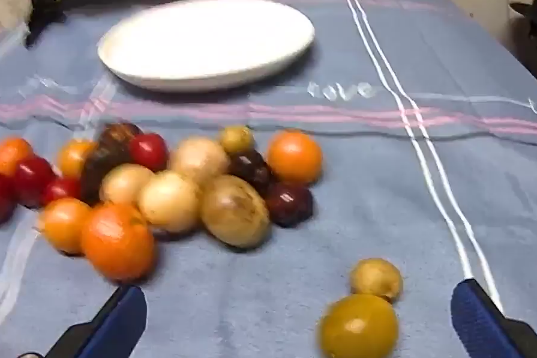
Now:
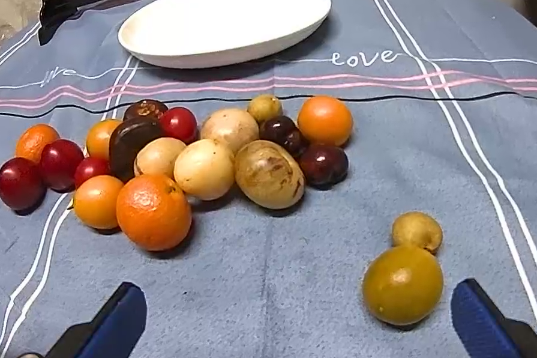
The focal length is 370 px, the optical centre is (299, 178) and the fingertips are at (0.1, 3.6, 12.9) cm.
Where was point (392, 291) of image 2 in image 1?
[345, 340]
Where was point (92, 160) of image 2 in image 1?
[63, 181]
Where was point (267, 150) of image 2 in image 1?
[233, 188]
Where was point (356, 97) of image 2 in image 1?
[330, 130]
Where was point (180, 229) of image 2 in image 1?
[142, 261]
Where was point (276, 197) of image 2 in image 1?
[238, 235]
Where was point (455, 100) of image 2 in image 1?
[430, 139]
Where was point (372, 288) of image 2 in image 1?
[326, 335]
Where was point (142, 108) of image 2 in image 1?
[116, 130]
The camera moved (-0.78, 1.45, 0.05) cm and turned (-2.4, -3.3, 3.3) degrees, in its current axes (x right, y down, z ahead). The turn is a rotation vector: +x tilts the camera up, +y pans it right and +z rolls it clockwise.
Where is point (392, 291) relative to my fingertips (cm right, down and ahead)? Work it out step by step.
Same point in image 1: (345, 340)
Lens distortion: too large to triangulate
Depth ≈ 15.6 cm
Right of the camera ≈ 4.1 cm
Down from the camera ≈ 5.1 cm
Offset = (right, down, depth) - fingertips = (4.1, 5.1, 15.6) - (0.1, 3.6, 12.9) = (4.0, 1.5, 2.7) cm
Is that point where the fingertips would close? no
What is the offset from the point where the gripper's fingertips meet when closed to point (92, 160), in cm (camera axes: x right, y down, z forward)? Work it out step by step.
Same point in image 1: (63, 181)
Lens distortion: too large to triangulate
Depth ≈ 23.4 cm
Right of the camera ≈ -14.8 cm
Down from the camera ≈ -1.3 cm
Offset = (right, down, depth) - fingertips = (-14.8, -1.3, 23.4) - (0.1, 3.6, 12.9) = (-14.9, -4.9, 10.5) cm
Is that point where the fingertips would close? no
